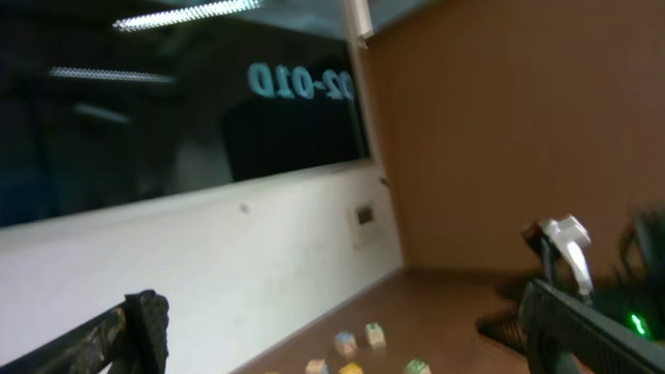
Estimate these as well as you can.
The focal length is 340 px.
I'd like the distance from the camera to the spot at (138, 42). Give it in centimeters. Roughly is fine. approximately 71 cm
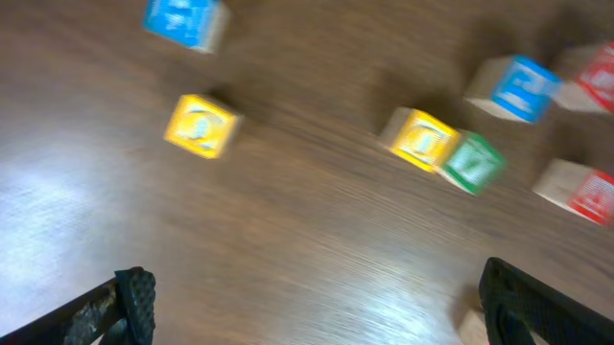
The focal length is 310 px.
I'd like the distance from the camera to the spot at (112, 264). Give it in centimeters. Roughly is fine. approximately 24 cm
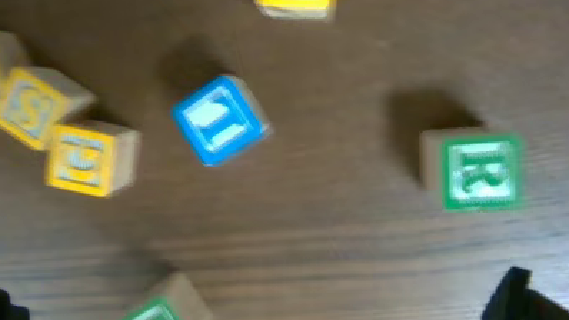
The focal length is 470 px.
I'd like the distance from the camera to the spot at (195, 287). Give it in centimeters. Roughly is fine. approximately 25 cm
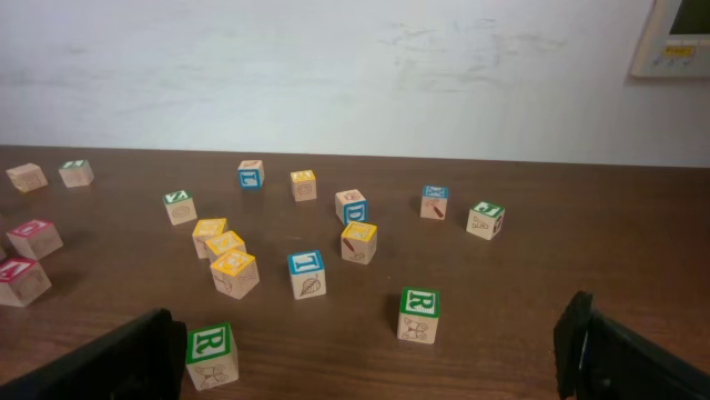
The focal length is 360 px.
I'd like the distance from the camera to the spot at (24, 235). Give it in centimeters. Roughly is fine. approximately 38 cm
